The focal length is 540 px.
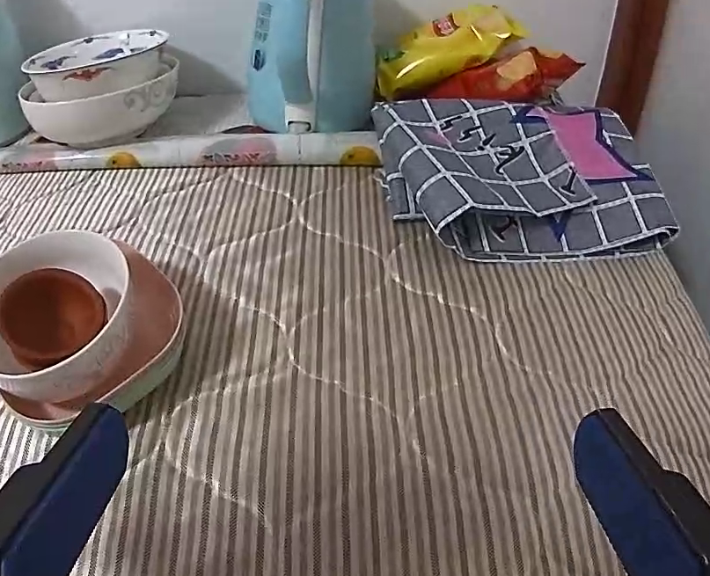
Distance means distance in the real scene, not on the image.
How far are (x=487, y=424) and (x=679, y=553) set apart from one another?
10.59 inches

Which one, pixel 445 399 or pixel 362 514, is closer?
pixel 362 514

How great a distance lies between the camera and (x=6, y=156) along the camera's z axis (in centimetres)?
50.4

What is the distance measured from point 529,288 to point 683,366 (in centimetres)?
14.4

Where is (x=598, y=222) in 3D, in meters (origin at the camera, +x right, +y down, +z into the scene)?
(0.222, -0.058, 0.456)

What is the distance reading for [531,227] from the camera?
458 millimetres

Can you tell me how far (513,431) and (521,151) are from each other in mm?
277

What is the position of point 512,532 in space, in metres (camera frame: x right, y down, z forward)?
(0.089, 0.141, 0.278)

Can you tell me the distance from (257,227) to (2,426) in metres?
0.27

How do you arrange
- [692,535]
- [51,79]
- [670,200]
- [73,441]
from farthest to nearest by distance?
1. [670,200]
2. [51,79]
3. [73,441]
4. [692,535]

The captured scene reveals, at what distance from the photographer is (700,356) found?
37.6cm

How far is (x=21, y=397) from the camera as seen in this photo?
0.903ft

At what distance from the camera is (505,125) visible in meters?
0.49

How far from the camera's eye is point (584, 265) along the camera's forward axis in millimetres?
446

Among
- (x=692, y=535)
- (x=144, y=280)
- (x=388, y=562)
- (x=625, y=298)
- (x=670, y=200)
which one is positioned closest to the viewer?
(x=692, y=535)

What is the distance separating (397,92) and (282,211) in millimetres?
209

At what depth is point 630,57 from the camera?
623 millimetres

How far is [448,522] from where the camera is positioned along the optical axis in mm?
283

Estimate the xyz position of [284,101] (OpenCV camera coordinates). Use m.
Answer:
(-0.071, -0.188, 0.523)

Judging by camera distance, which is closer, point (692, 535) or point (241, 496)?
point (692, 535)

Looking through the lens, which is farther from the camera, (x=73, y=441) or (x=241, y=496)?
(x=241, y=496)

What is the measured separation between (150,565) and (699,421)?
1.221 ft

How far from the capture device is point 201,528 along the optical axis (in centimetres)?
27.3
